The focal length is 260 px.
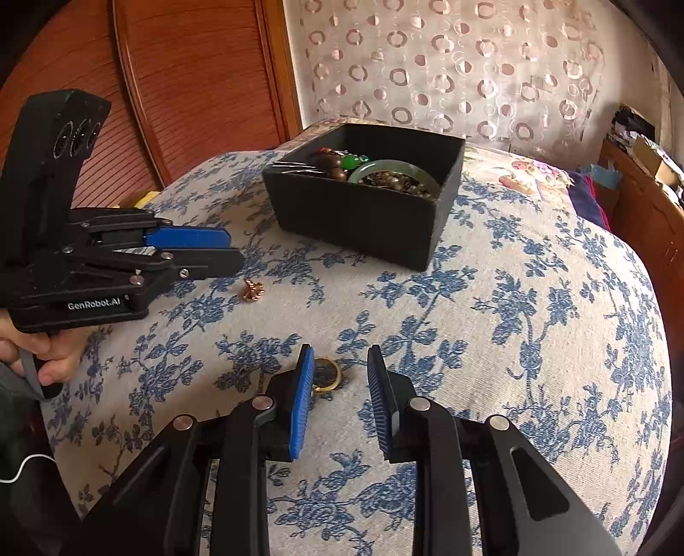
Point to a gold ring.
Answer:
(329, 377)

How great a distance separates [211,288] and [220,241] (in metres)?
0.040

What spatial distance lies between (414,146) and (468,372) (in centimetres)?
20.1

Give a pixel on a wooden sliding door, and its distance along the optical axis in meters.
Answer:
[193, 86], 0.651 meters

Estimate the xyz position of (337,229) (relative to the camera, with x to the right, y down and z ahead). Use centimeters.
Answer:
(-0.3, -4.1, 18.2)

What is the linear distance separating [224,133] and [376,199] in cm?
108.9

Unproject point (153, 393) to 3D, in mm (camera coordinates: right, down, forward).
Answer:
(-123, 69, 131)

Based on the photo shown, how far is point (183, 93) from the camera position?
0.631 meters

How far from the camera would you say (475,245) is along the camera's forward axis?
0.183 meters

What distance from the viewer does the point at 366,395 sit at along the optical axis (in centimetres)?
12.4

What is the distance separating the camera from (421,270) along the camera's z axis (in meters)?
0.169

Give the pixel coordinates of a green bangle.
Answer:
(396, 167)

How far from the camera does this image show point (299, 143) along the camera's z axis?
1.052m

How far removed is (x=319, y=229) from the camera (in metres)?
0.192

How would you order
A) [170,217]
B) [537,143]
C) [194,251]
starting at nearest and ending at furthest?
[194,251] < [170,217] < [537,143]

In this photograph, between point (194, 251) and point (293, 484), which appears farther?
point (194, 251)

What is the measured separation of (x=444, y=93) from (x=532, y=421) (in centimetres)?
204.6

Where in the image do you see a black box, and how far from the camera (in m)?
[364, 223], 0.164 m

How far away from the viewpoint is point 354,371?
0.436ft

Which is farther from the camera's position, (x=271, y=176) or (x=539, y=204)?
(x=539, y=204)

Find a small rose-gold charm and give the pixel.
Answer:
[252, 291]

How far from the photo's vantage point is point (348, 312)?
15.8cm
